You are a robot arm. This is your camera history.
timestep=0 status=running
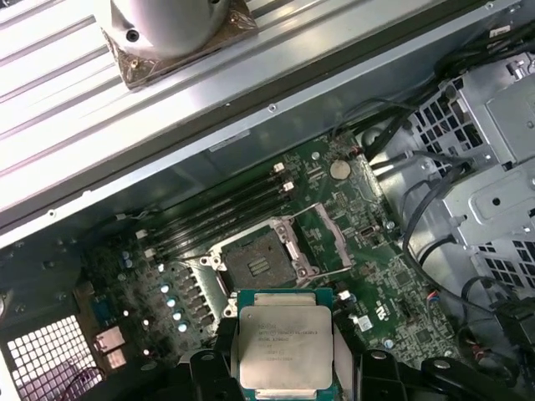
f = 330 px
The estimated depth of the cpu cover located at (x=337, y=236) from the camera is 32.7 cm.
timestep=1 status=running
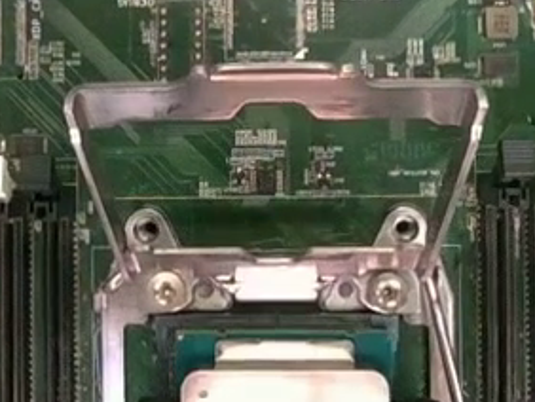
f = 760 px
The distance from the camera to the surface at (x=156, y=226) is 16.5 cm.
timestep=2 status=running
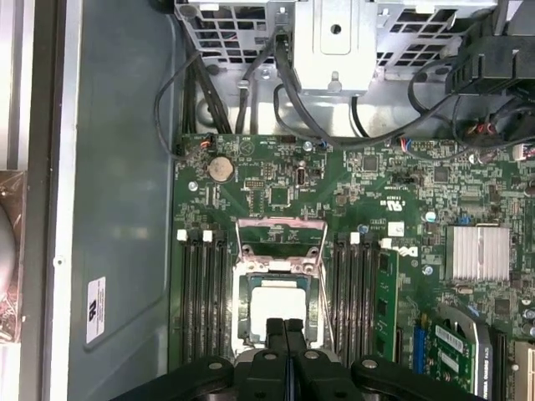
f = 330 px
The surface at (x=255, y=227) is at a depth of 27.3 cm.
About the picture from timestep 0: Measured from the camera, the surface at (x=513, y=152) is 25.0 cm away.
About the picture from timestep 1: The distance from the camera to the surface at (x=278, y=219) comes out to 16.5 cm.
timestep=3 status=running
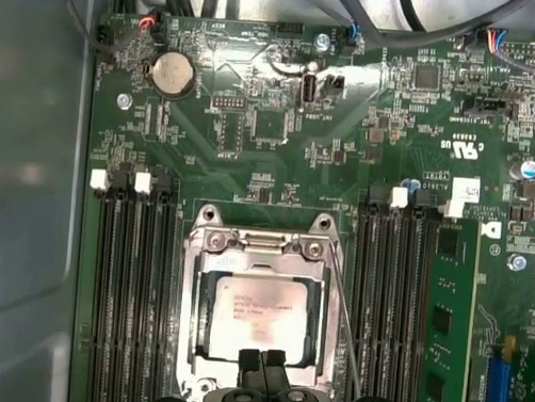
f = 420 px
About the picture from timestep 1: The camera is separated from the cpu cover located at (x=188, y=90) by 16.2 cm.
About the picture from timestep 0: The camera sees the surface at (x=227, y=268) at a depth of 32.5 cm.
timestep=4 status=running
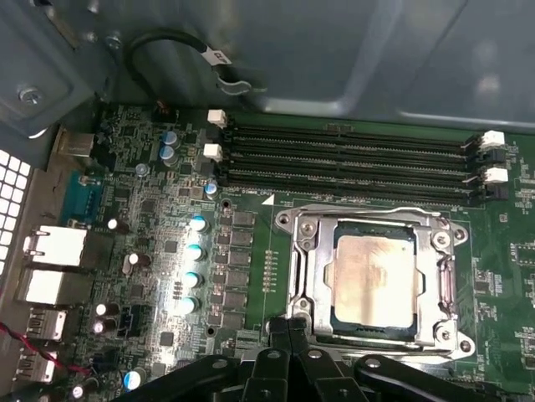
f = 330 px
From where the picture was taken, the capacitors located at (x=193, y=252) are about 16.7 cm away.
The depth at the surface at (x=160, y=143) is 19.1 cm.
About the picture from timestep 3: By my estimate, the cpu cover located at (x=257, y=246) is 19.9 cm from the camera.
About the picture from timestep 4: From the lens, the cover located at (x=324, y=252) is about 16.9 cm away.
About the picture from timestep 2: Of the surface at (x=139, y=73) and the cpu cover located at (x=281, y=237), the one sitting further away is the cpu cover located at (x=281, y=237).
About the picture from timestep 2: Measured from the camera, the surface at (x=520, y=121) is 26.7 cm away.
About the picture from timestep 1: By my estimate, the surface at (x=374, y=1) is 16.2 cm from the camera.
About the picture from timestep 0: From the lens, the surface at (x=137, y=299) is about 32.8 cm away.
